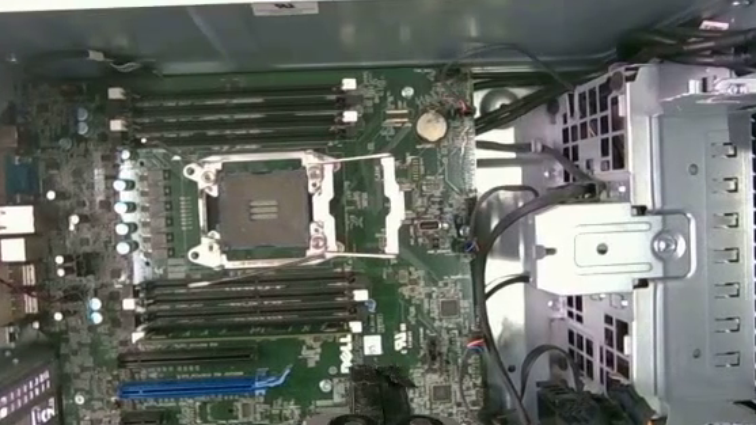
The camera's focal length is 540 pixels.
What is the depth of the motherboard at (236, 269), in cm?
35.5
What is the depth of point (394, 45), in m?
0.308
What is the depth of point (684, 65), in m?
0.279
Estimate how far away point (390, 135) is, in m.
0.357
